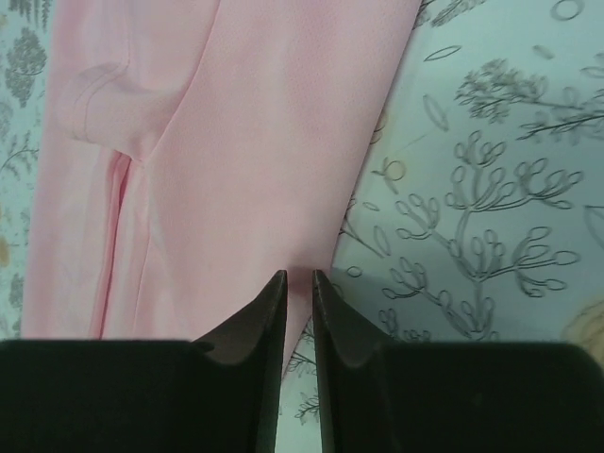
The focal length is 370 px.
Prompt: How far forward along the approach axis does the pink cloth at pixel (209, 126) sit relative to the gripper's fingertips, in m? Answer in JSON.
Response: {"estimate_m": 0.068}

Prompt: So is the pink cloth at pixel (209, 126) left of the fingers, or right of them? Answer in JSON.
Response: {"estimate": "left"}

